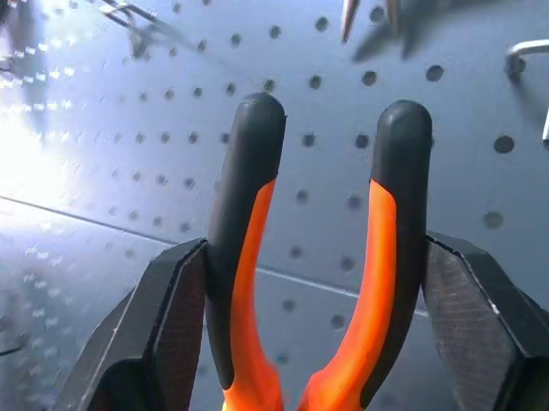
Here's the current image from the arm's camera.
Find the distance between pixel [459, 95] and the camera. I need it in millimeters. 140 mm
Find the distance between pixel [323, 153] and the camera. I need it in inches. 6.6 in
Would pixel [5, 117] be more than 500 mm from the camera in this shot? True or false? False
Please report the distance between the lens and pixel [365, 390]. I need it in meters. 0.088 m
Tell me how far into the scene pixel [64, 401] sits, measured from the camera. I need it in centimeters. 5.7 cm
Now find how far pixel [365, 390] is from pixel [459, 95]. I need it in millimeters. 107 mm
